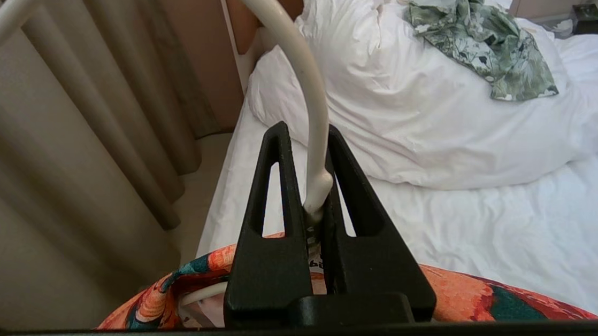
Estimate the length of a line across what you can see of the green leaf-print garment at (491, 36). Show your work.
True size ~ 17.4 cm
Endpoints: (462, 63), (513, 17)
Size in pixels = sqrt((513 - 462)**2 + (63 - 17)**2) = 69 px
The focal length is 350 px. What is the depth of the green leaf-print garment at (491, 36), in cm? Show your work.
Depth = focal length * true size / size in pixels = 350 * 17.4 / 69 = 88.3 cm
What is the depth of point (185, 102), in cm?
216.2
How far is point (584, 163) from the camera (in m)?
0.912
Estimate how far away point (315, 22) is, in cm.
104.1
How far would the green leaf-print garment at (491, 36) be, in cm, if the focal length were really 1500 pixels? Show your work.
Depth = focal length * true size / size in pixels = 1500 * 17.4 / 69 = 378.3 cm
